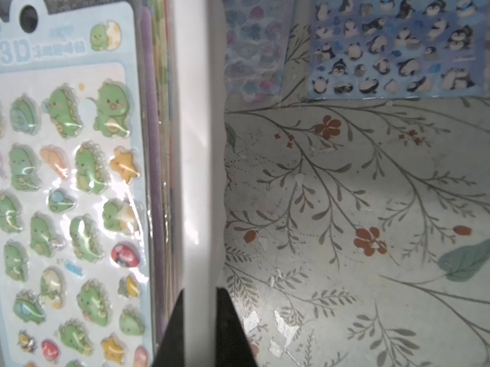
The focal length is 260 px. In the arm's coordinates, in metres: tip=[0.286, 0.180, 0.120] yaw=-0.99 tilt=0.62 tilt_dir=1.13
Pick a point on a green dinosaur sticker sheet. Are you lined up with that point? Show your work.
Green dinosaur sticker sheet: pixel (47, 79)
Going straight down, the gripper lands at: (258, 236)
Offset right in the picture ≈ -0.084 m
Offset up in the picture ≈ 0.086 m
Picture right, in the arm's axes = (cos(yaw), sin(yaw)) = (cos(-0.99), sin(-0.99)) = (0.549, -0.836)
Picture up, in the arm's axes = (-sin(yaw), cos(yaw)) = (0.836, 0.549)
Move = offset right * picture right + offset up * picture up = -0.084 * (0.549, -0.836) + 0.086 * (0.836, 0.549) = (0.026, 0.117) m
Target = tip + move = (0.286, 0.180) + (0.026, 0.117) = (0.312, 0.297) m
Length of the move = sqrt(0.026^2 + 0.117^2) = 0.120 m
Lined up (within 0.02 m)? 0.120 >= 0.02, so no
